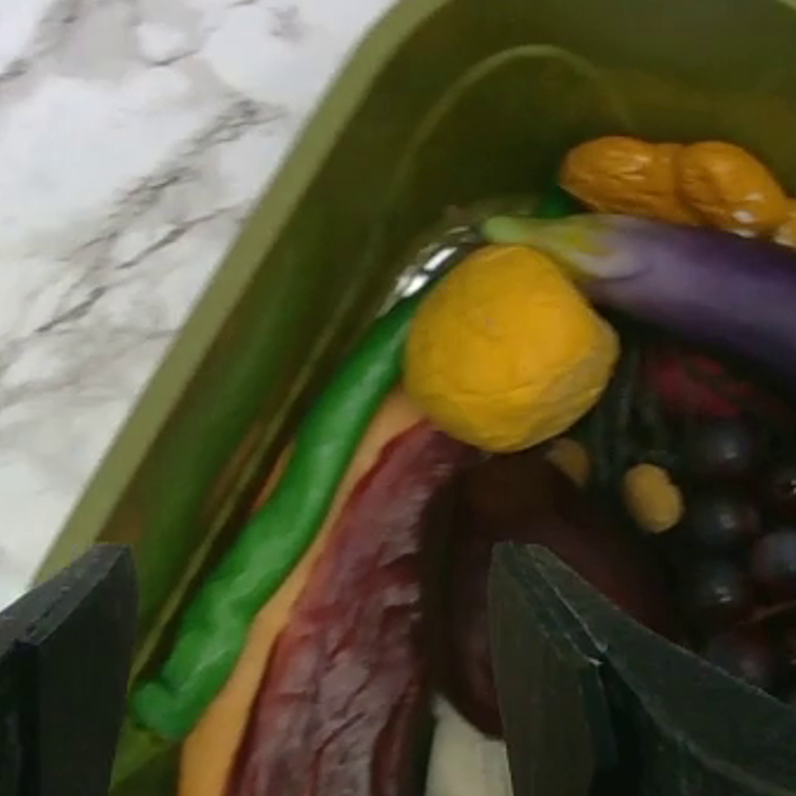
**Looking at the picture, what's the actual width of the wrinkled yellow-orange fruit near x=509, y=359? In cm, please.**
That'd be about 5.6 cm.

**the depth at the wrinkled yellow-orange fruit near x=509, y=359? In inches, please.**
Roughly 11.3 in.

